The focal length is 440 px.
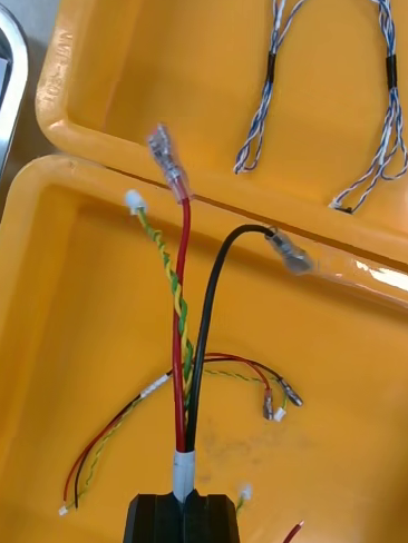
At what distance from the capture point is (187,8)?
0.910 feet

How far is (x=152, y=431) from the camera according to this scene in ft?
0.982

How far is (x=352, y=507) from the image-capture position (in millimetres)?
307

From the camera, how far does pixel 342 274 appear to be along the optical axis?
0.751ft

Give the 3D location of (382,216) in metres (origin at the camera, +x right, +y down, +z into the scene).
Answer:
(0.115, -0.035, 0.291)

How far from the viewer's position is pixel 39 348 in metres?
0.292

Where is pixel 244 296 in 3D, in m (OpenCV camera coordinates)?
(0.027, 0.017, 0.292)

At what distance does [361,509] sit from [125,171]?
11.03 inches

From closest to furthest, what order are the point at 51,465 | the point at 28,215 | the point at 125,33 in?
the point at 28,215 < the point at 125,33 < the point at 51,465

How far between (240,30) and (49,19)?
0.392 feet

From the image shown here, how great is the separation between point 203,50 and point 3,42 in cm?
12.1

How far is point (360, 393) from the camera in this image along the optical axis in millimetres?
300

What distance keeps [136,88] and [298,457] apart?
0.270 metres

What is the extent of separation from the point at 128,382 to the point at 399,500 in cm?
20.9

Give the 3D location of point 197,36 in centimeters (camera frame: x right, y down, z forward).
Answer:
(-0.4, -14.6, 27.9)

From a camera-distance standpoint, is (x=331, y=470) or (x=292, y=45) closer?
(x=292, y=45)

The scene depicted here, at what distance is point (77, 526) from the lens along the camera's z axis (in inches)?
11.99

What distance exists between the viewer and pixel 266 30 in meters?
0.279

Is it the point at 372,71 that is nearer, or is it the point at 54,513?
the point at 372,71

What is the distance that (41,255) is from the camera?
0.842 feet

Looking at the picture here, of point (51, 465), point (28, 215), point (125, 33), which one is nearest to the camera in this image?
point (28, 215)

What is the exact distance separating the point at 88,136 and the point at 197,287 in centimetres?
11.8
